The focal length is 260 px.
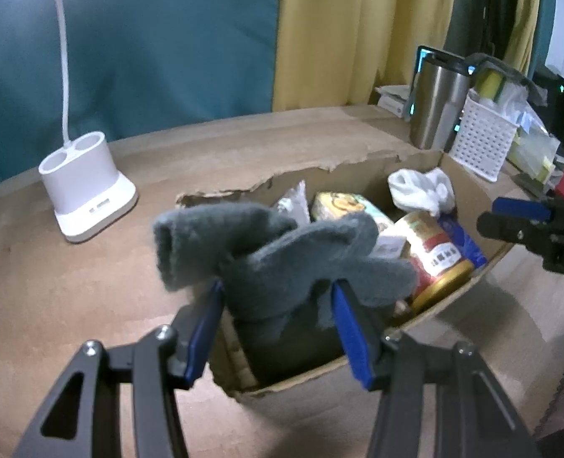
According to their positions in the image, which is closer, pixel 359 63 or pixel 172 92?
pixel 172 92

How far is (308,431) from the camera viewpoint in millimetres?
121

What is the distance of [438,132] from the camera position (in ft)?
1.114

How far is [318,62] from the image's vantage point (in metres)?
0.388

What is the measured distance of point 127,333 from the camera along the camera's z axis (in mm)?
156

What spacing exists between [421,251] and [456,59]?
0.349 meters

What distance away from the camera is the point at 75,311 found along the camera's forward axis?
15.8cm

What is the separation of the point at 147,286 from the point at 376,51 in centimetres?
59.1

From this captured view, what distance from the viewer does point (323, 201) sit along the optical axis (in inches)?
7.37

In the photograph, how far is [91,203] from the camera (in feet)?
0.751

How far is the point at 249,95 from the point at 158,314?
0.385m

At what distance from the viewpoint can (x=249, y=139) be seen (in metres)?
0.364

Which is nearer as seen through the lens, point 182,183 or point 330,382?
point 330,382

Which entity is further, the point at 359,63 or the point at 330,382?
the point at 359,63

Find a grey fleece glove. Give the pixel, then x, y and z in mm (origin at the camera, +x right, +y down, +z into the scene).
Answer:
[277, 252], at (-2, 9, 102)

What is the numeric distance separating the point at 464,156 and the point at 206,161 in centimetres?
40.2

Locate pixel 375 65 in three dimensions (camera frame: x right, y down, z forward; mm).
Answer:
(212, -365, 464)

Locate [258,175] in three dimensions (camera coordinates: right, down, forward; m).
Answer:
(-0.028, -0.064, 0.301)
